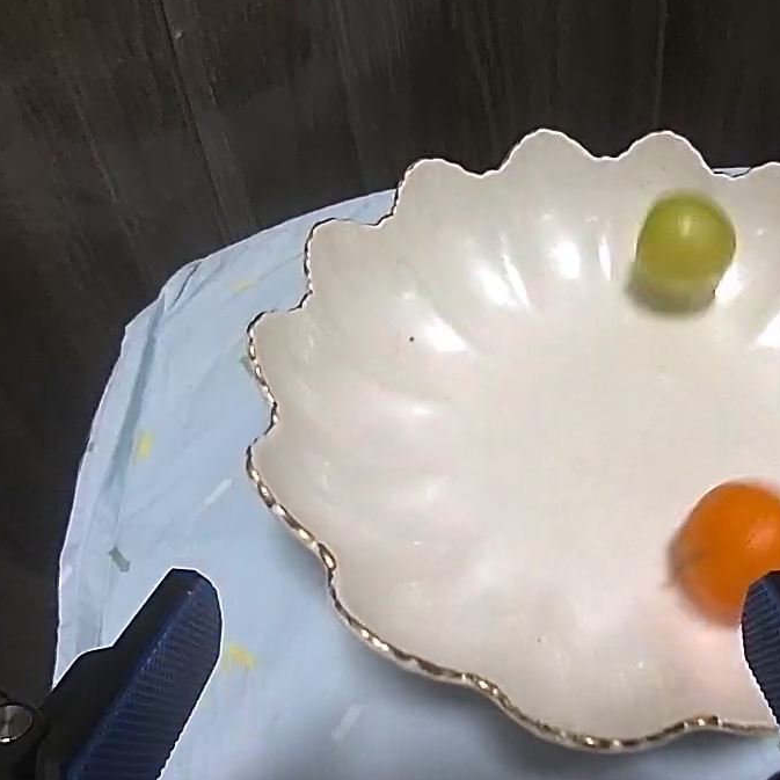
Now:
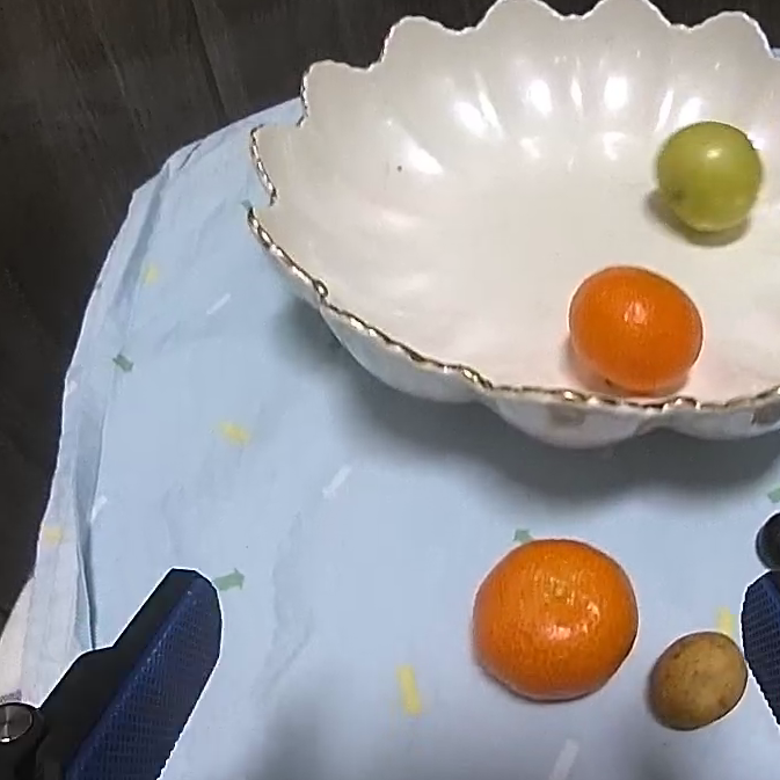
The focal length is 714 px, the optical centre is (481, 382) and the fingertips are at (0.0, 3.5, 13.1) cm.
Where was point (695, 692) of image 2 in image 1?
out of view
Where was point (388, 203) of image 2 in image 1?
[400, 388]
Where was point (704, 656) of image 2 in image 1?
out of view
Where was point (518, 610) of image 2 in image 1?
out of view
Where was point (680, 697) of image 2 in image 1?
out of view
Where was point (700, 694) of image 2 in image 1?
out of view
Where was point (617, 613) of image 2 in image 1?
out of view
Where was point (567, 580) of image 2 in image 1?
out of view
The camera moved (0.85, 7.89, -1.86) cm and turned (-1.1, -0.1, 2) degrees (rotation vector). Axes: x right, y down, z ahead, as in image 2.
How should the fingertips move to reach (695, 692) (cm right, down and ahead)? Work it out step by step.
Same point in image 1: out of view, so can't triangulate
Estimated depth ≈ 17.0 cm
Right of the camera ≈ 5.7 cm
Down from the camera ≈ 8.2 cm
Offset = (right, down, depth) - fingertips = (5.7, 8.2, 17.0) - (0.0, 3.5, 13.1) = (5.7, 4.7, 3.9) cm
Would the fingertips close on that exact spot? no
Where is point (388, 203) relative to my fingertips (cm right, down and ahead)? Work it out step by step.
Same point in image 1: (400, 388)
Lens distortion: small
Corrected for the turn = (400, 388) rotated by (1.1, 0.1, -2) degrees = (401, 377)
Shift in y = 377 - 203 = 174 px
Pixels from centre = 377 - 382 = -5 px
Depth = (focal length × move down - pixels from centre × move ahead) / shift = (714 × 7.89 - (-5) × (-1.86)) / 174 = (5633.46 - 9.3) / 174 = 5624.16 / 174 = 32.3 cm
Right of the camera ≈ -4.3 cm
Down from the camera ≈ -8.3 cm
Offset = (right, down, depth) - fingertips = (-4.3, -8.3, 32.3) - (0.0, 3.5, 13.1) = (-4.3, -11.8, 19.2) cm
Would the fingertips close on that exact spot? no
